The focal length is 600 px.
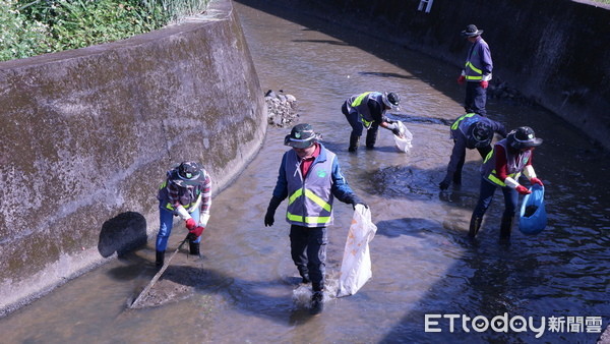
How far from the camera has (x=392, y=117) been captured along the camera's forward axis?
12141mm

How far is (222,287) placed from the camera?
6535mm

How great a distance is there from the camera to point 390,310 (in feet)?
20.1

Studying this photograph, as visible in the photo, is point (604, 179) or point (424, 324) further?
point (604, 179)

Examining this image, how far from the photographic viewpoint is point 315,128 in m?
11.5

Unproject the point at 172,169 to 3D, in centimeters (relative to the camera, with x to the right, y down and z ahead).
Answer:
(-143, -3, 650)

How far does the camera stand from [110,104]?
22.5 ft

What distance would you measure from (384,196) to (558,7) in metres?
7.39

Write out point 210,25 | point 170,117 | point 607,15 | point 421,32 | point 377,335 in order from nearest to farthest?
point 377,335 → point 170,117 → point 210,25 → point 607,15 → point 421,32

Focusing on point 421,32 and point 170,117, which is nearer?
point 170,117

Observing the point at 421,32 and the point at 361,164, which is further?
the point at 421,32

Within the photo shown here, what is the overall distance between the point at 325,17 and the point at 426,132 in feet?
41.8

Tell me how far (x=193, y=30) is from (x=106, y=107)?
236 cm

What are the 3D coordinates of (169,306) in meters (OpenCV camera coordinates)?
(-1.38, 1.37, 6.14)

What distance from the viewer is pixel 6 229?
5.77m

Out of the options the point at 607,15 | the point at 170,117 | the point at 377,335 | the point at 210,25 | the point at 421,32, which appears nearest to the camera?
the point at 377,335

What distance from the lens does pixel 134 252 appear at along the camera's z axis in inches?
278

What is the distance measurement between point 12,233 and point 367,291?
361cm

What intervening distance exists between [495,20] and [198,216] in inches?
452

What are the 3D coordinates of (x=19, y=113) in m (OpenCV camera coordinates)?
(-2.79, -0.57, 5.90)

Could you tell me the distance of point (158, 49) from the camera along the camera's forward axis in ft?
25.3

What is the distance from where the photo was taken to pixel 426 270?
689 cm

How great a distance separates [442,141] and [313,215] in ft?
18.9
